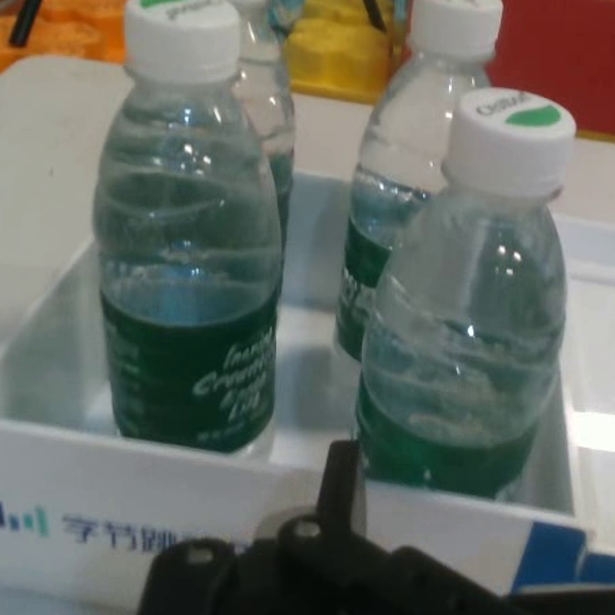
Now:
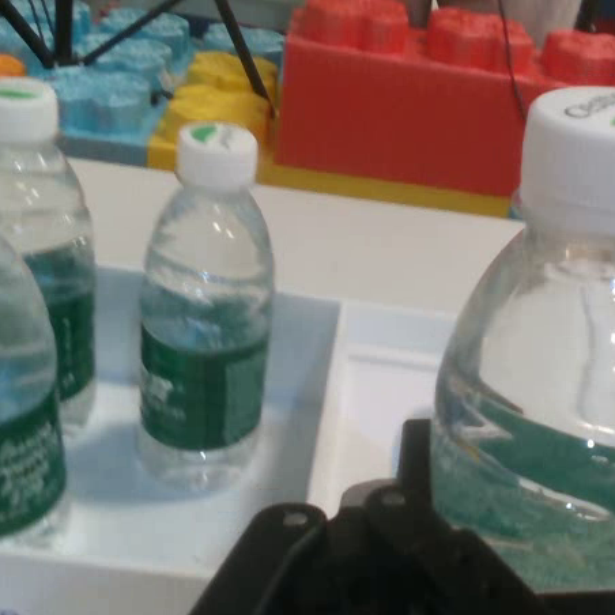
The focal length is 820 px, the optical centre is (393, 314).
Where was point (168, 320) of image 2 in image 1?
[388, 215]
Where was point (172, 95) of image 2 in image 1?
[289, 29]
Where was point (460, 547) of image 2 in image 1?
on the gripper
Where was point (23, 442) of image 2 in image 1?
[249, 347]
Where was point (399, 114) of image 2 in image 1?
[534, 44]
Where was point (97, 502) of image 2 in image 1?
[292, 428]
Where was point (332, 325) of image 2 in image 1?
hidden
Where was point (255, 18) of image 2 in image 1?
out of view
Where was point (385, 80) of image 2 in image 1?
[522, 6]
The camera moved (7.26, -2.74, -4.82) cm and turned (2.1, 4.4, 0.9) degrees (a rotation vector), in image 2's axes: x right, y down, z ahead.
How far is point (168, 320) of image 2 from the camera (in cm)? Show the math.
In image 1: (388, 215)
Lens distortion: small
With the camera's turn undone = (388, 215) rotated by (-2.1, -4.4, -0.9) degrees = (324, 246)
Parallax in x = 324 - 168 = 156 px
Pixels from centre = 324 - 393 = -69 px
Depth = (focal length * move right - pixels from centre * move ahead) / parallax = (820 * 7.26 - (-69) * (-4.82)) / 156 = (5953.2 - 332.58) / 156 = 5620.62 / 156 = 36.0 cm
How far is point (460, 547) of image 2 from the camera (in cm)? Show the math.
In image 1: it moves with the camera, so can't triangulate
Depth by eye ~ 11.4 cm
